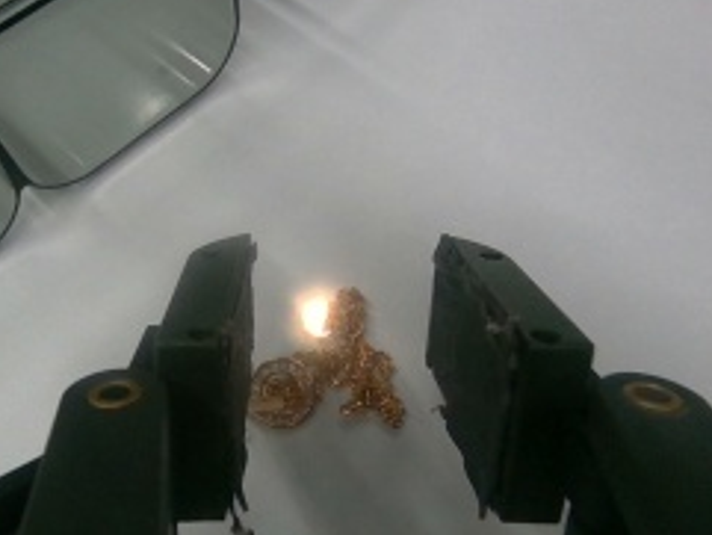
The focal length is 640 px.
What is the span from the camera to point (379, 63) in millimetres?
158

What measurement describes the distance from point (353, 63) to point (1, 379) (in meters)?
0.106

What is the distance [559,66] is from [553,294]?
0.062 meters

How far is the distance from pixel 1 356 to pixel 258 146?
0.227ft

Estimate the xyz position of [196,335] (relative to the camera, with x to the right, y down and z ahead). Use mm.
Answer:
(-19, 8, 73)

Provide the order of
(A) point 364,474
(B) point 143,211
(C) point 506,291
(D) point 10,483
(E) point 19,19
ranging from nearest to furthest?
(D) point 10,483 < (C) point 506,291 < (A) point 364,474 < (B) point 143,211 < (E) point 19,19

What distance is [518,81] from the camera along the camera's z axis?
0.158 m

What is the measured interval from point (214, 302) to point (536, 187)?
88 millimetres

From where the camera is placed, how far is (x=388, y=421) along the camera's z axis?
117 millimetres

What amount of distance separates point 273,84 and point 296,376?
0.073 meters

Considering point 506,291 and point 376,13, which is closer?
point 506,291

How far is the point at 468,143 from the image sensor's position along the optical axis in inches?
5.83

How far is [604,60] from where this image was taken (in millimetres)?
164

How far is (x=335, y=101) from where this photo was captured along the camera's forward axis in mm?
151

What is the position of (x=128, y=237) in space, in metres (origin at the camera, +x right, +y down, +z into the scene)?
(-0.048, -0.006, 0.130)

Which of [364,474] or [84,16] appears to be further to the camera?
[84,16]

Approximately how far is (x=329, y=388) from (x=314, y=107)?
6.7cm

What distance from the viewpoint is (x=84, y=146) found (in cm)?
13.8

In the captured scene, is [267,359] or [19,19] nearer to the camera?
[267,359]

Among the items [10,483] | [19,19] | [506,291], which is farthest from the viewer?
[19,19]

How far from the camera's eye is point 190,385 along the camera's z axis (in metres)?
0.071

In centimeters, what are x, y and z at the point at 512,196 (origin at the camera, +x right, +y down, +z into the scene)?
(3.3, -1.5, 14.3)

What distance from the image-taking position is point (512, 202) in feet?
0.465
